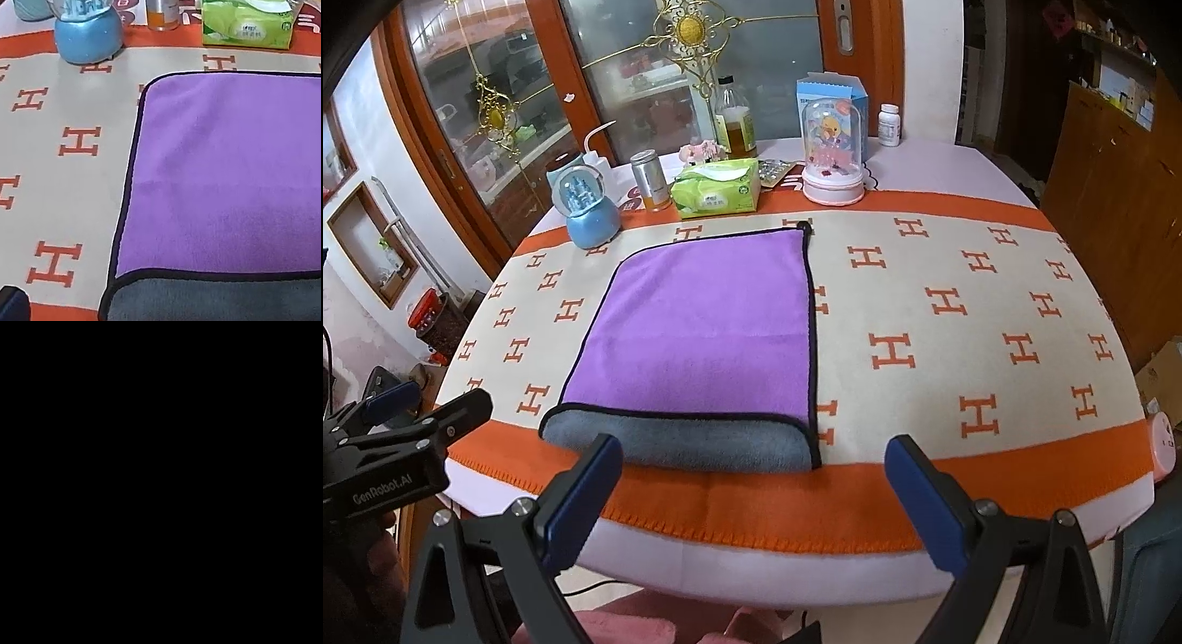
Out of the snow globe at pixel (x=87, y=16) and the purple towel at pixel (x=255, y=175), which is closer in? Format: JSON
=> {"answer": "purple towel"}
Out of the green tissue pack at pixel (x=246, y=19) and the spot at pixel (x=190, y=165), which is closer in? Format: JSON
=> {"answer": "spot at pixel (x=190, y=165)"}
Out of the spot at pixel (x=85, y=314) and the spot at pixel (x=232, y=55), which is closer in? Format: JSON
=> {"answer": "spot at pixel (x=85, y=314)"}
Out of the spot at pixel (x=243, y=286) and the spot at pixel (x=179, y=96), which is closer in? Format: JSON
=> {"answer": "spot at pixel (x=243, y=286)"}
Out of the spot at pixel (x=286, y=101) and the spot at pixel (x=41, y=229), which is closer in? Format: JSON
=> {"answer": "spot at pixel (x=41, y=229)"}
